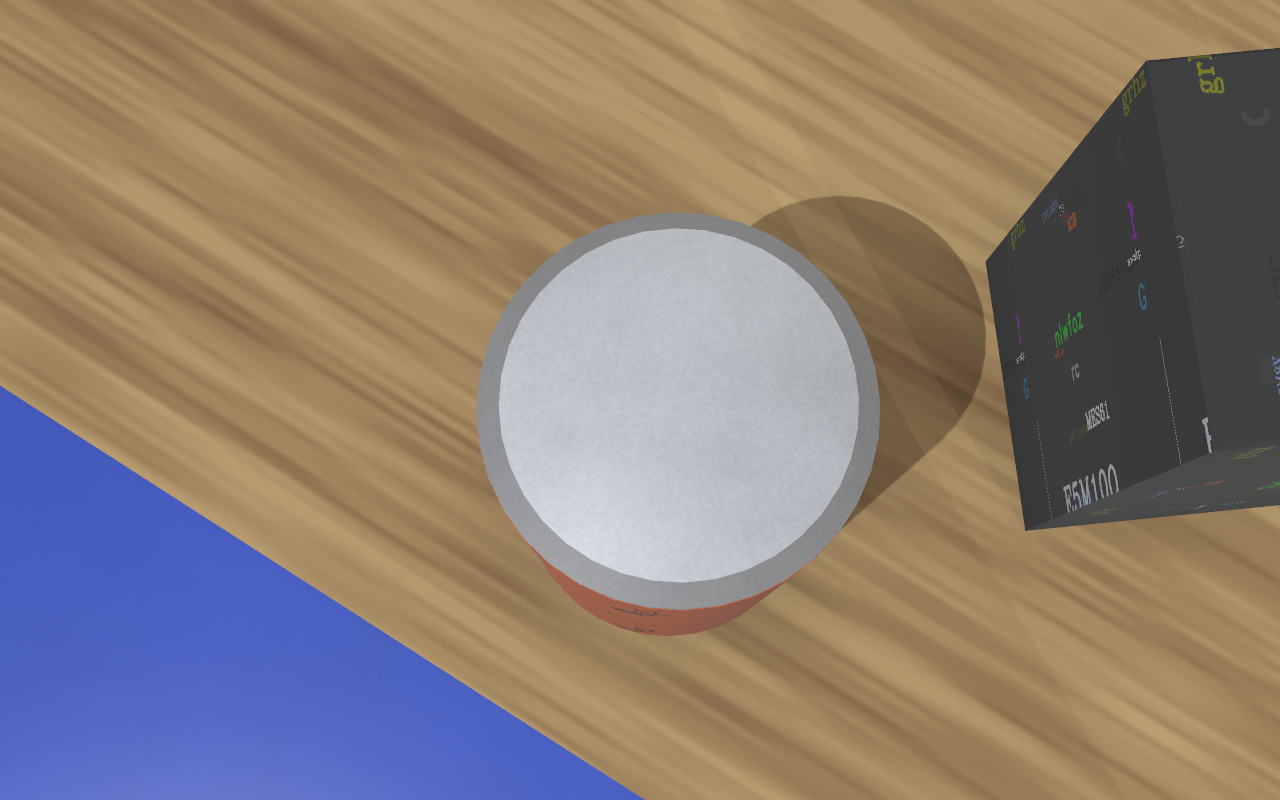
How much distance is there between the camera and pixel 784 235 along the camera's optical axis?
0.381m

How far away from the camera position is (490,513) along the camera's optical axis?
0.368m

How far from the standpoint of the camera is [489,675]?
0.361 m

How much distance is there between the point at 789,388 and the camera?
0.249 metres

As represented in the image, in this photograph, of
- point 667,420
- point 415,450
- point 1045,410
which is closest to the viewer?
point 667,420

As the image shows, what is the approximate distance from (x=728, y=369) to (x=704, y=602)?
0.038 m

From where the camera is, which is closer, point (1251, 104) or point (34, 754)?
point (1251, 104)

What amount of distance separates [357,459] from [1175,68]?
20.5 cm

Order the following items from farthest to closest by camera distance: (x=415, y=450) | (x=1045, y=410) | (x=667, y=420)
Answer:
(x=415, y=450) > (x=1045, y=410) > (x=667, y=420)

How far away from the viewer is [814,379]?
0.818 ft

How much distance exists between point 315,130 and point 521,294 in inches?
6.02

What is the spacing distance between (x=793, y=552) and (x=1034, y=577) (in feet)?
0.456

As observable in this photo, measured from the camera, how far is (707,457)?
24.7 cm

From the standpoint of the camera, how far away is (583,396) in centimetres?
24.9

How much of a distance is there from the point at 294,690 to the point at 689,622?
0.376ft

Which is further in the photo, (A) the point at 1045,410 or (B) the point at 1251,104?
(A) the point at 1045,410

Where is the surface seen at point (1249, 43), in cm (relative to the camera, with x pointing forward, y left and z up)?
(39.0, -15.4, 9.0)

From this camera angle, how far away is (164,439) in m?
0.371

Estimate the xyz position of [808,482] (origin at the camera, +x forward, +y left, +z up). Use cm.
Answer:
(24.6, -2.7, -1.3)

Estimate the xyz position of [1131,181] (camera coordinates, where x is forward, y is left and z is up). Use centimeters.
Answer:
(27.1, -8.6, 3.8)

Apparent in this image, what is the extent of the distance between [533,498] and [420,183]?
0.520ft

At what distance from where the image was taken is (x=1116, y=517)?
355 mm

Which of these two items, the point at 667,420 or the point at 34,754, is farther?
the point at 34,754
